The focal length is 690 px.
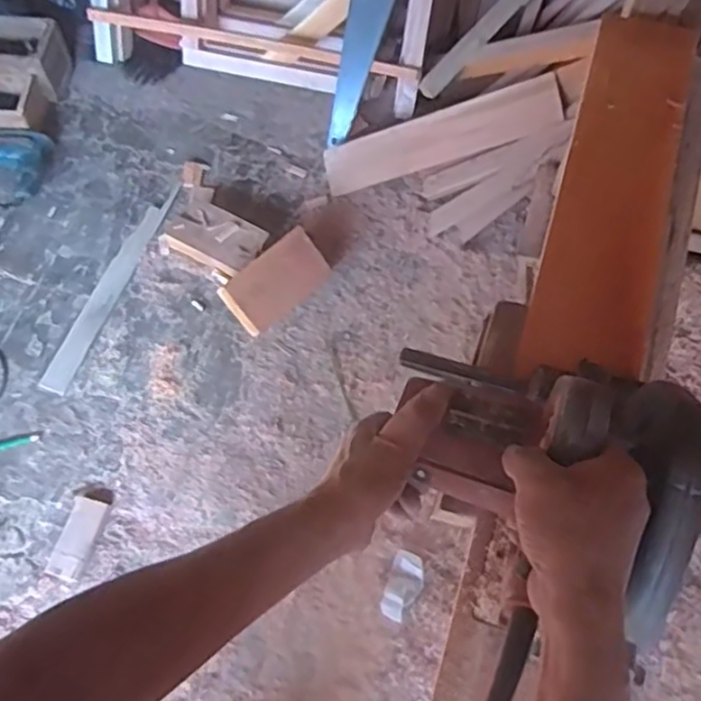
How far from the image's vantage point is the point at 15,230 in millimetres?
1599

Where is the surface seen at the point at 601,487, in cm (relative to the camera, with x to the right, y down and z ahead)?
(14.9, 8.1, 40.8)

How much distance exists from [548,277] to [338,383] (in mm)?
778

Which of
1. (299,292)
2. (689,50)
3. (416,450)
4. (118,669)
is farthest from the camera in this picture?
(299,292)

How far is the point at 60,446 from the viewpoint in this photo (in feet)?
4.542

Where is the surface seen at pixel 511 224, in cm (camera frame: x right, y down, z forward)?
(37.6, -29.4, 160.5)

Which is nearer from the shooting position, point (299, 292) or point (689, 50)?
point (689, 50)

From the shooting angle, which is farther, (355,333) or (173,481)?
(355,333)

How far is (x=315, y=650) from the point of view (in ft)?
4.053

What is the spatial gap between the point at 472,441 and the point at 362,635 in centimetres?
84.2

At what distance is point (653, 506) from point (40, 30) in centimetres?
183.0

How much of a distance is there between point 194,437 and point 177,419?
5.3cm

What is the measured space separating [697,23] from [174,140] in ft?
4.057

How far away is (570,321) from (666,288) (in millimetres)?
162

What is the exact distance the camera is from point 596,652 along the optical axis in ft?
1.193

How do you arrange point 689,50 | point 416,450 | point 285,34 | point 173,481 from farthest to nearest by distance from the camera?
point 285,34 → point 173,481 → point 689,50 → point 416,450

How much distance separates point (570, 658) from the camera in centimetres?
37.1

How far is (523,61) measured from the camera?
61.45 inches

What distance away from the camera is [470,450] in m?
0.516

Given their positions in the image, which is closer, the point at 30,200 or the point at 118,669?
the point at 118,669

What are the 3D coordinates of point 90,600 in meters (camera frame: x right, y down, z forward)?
(-0.152, 0.147, 0.407)

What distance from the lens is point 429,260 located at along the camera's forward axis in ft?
5.154

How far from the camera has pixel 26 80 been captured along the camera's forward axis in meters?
1.665
